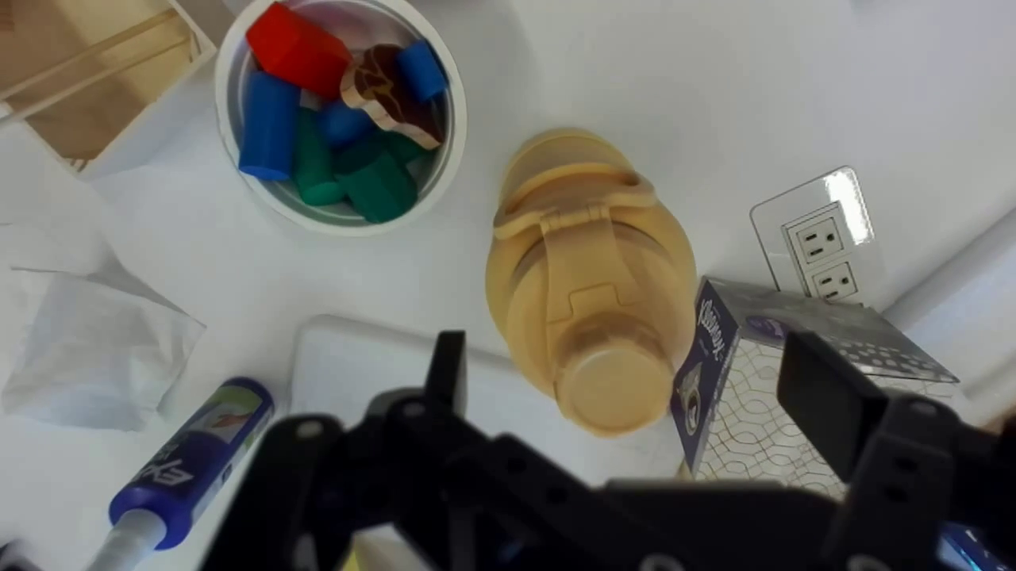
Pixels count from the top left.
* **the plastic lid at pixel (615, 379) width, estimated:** 1.3 inches
